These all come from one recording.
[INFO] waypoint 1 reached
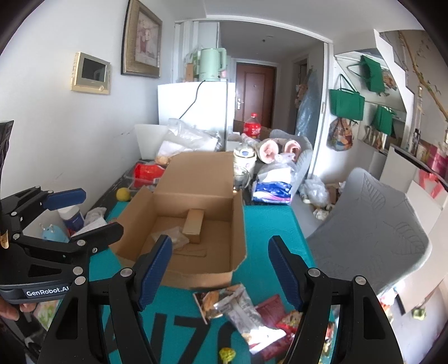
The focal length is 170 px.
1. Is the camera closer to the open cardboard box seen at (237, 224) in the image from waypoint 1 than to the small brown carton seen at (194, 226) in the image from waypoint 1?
yes
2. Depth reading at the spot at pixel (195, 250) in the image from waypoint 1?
about 411 mm
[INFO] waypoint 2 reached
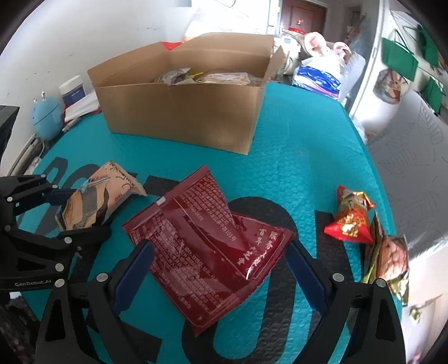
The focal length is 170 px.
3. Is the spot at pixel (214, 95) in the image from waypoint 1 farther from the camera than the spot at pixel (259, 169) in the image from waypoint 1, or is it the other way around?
the spot at pixel (214, 95) in the image from waypoint 1
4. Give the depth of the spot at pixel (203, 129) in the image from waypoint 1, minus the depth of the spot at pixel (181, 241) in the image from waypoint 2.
968 mm
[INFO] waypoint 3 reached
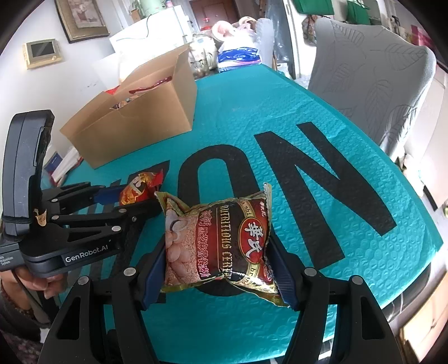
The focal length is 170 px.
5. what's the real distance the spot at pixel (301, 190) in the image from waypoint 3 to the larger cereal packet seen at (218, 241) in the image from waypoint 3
about 93 mm
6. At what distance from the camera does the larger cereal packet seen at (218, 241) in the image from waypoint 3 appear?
about 93 mm
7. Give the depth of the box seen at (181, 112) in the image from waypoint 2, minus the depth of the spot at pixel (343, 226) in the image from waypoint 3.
64 mm
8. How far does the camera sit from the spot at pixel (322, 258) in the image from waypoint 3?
about 102 mm
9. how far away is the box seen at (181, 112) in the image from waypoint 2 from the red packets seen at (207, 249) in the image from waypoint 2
about 144 mm
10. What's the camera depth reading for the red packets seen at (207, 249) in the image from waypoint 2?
about 120 mm
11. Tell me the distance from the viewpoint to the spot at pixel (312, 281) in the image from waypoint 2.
about 69 mm
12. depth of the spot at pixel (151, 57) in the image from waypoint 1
about 777 mm
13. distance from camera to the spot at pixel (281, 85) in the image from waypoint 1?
about 2957 mm
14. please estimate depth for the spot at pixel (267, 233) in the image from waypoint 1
about 473 mm
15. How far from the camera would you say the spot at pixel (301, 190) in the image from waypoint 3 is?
about 143 mm
